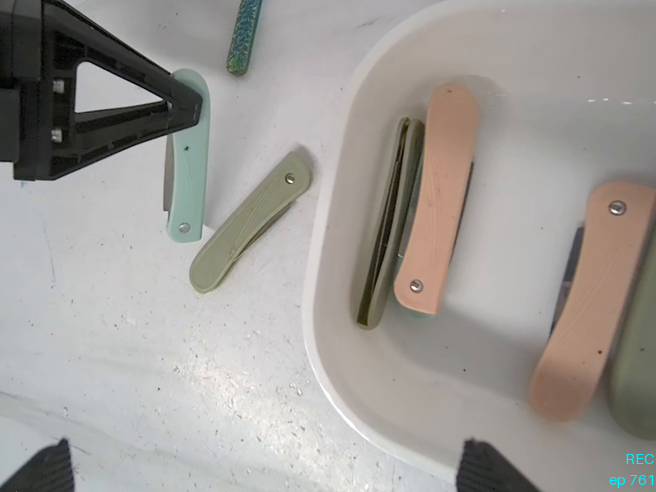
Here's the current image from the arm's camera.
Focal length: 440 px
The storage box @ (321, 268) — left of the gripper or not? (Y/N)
N.
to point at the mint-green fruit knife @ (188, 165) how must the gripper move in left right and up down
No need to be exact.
Shift 4 cm to the left and 0 cm up.
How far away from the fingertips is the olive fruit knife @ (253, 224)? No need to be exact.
approx 17 cm
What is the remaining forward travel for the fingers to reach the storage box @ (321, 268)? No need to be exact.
It's 10 cm.
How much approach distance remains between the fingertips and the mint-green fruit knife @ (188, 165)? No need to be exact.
Still 17 cm.
